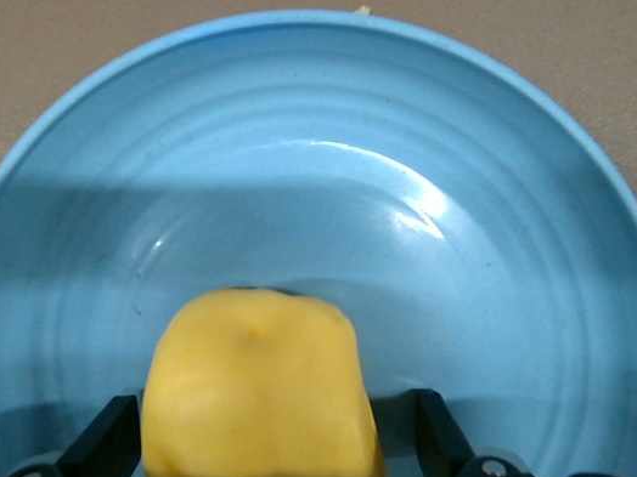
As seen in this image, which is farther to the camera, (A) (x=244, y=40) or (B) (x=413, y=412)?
(B) (x=413, y=412)

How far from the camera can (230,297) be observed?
11.5 cm

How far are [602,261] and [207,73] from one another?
0.381 feet

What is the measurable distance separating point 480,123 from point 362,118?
0.032 m

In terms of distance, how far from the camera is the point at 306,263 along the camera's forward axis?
0.142 metres

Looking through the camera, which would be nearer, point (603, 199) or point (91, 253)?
point (603, 199)

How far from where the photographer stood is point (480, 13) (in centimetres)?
13.7

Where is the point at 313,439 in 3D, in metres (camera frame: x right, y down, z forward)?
(-0.001, 0.044, 0.103)

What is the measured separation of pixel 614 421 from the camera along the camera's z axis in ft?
0.424

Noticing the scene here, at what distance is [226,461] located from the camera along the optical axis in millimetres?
101

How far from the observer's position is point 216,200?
0.458ft

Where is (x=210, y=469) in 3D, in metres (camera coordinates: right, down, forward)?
(-0.023, 0.050, 0.101)

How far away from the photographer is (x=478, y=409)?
0.465ft

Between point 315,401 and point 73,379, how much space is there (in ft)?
0.281

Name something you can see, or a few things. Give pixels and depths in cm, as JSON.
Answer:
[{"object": "potato", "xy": [252, 365], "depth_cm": 10.4}, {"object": "plate", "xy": [489, 183], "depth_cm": 13.1}]

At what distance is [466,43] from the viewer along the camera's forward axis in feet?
0.453

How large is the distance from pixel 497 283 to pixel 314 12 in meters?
0.090
